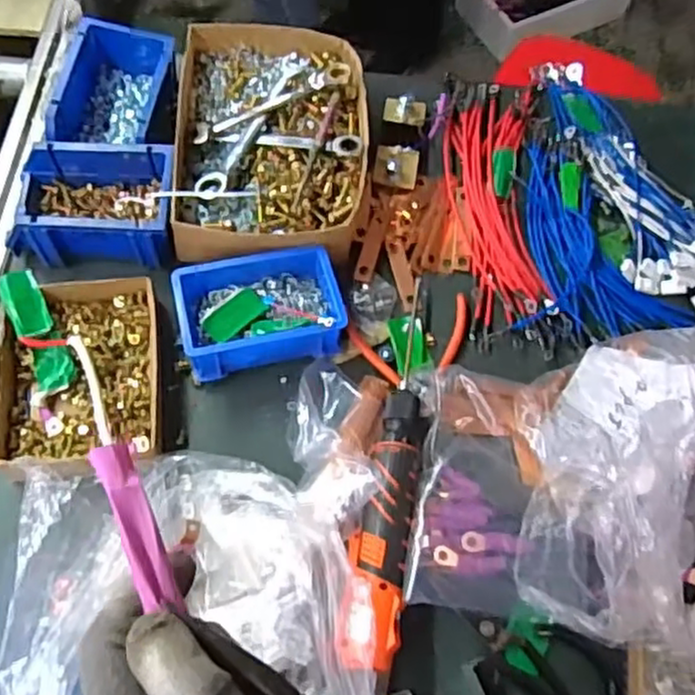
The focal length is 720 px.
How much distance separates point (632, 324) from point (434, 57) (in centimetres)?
137.9

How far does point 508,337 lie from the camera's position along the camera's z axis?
2.345 ft

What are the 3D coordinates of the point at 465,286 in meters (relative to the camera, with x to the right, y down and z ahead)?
(0.120, -0.062, 0.726)

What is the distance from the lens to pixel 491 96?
0.840 meters

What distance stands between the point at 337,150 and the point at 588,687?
544 millimetres

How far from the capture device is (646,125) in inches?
34.98

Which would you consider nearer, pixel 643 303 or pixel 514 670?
pixel 514 670

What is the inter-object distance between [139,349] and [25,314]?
0.343 ft

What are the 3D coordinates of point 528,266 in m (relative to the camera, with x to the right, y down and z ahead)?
(0.189, -0.085, 0.748)

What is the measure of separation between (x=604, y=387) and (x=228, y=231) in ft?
1.267

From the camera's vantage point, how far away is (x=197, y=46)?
80.1cm

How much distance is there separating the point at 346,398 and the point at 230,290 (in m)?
0.154

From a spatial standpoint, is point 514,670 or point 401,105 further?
point 401,105

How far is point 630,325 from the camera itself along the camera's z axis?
722mm

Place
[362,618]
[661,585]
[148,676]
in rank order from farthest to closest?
[362,618], [661,585], [148,676]

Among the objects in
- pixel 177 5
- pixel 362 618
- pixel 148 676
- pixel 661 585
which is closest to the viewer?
pixel 148 676

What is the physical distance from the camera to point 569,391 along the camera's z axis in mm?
669

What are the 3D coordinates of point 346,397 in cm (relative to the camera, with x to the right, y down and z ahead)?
(-0.1, 4.6, 66.2)

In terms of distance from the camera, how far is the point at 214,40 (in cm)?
79.8

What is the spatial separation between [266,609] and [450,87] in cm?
62.9

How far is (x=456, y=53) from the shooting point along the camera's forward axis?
196.2 cm

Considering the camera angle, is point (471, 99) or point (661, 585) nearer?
point (661, 585)

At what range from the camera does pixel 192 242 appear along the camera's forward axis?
70.3 centimetres
